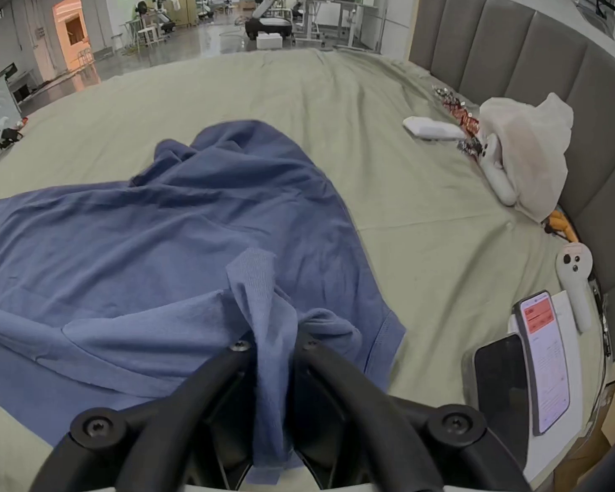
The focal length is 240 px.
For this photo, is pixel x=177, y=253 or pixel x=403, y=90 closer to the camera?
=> Pixel x=177, y=253
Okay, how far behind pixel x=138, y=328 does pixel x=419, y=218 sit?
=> 11.9 centimetres
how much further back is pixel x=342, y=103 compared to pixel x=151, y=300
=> 21.1 centimetres
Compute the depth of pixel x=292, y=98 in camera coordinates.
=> 38.1 centimetres
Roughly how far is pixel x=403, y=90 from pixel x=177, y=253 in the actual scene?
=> 56.8 centimetres
